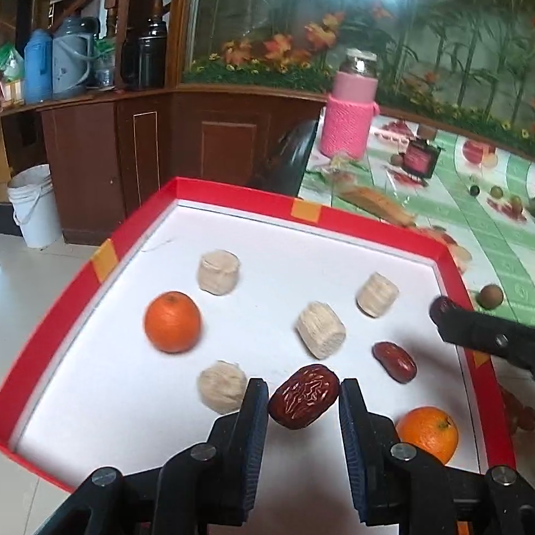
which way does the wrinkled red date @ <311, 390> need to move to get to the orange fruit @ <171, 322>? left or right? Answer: Left.
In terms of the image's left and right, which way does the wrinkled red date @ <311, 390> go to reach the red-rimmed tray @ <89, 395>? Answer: Left.
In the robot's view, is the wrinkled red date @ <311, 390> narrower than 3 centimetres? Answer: Yes.
